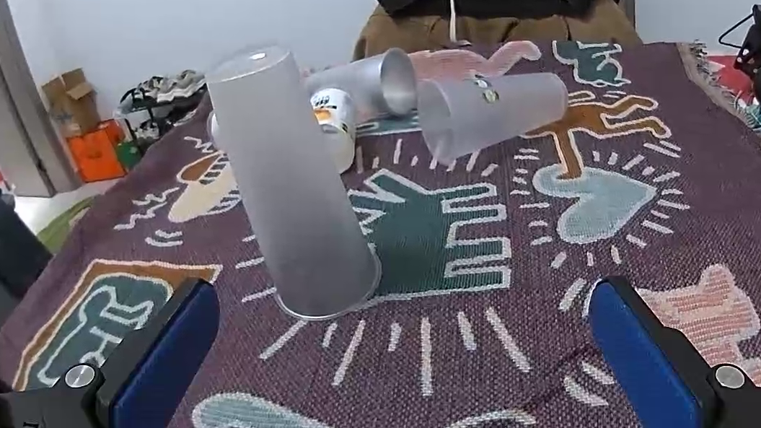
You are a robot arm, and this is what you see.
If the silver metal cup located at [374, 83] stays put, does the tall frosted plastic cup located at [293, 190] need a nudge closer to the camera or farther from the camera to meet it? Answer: farther
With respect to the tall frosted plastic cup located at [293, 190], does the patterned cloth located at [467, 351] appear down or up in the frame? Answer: down
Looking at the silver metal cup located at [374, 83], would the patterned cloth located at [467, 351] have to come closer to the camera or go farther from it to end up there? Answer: farther
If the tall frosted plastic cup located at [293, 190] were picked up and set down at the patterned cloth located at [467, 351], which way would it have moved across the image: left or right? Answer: right
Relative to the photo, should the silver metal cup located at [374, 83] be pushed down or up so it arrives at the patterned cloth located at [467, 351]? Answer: down
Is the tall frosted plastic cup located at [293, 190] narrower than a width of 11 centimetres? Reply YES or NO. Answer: YES
